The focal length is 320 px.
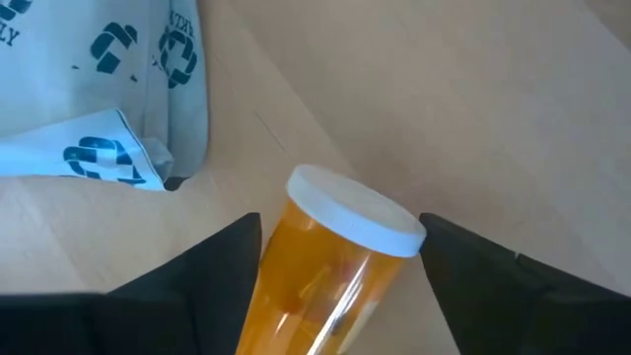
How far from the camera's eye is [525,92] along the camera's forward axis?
4.32 inches

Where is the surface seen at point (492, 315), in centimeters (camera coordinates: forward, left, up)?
(7.5, -4.2, -3.2)

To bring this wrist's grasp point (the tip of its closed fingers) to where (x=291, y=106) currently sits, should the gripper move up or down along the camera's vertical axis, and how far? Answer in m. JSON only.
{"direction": "up", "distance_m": 0.048}

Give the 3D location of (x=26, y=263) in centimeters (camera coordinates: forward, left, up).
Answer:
(16.8, 15.2, -4.6)

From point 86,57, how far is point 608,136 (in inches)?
6.77

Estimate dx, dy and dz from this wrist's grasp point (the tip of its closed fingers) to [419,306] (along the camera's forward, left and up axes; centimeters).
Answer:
(1.1, -2.9, -3.0)

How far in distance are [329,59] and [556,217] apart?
99mm

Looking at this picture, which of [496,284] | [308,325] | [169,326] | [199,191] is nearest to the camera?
[169,326]

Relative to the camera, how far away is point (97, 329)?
0.034 metres

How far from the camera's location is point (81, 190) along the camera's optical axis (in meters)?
0.157

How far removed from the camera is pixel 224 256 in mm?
72

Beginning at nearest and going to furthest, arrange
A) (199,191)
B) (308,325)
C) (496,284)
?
1. (496,284)
2. (308,325)
3. (199,191)

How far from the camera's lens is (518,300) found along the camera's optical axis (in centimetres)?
6.7

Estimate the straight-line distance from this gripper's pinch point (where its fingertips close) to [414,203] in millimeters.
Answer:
31

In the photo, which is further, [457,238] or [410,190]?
[410,190]

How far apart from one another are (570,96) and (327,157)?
3.36 inches

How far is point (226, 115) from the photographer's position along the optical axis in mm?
138

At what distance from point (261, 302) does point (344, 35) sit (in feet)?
0.332

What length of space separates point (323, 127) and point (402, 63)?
0.125ft

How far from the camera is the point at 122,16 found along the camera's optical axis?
108 mm

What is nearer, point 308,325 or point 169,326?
point 169,326

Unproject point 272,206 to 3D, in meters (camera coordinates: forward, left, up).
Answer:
(0.135, 0.017, -0.012)

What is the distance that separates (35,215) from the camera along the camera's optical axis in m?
0.165

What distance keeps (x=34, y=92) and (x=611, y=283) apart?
0.199 m

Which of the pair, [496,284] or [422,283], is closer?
[496,284]

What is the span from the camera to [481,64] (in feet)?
0.372

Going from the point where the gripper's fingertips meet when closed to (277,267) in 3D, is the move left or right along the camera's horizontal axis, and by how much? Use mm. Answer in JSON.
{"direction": "left", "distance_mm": 21}
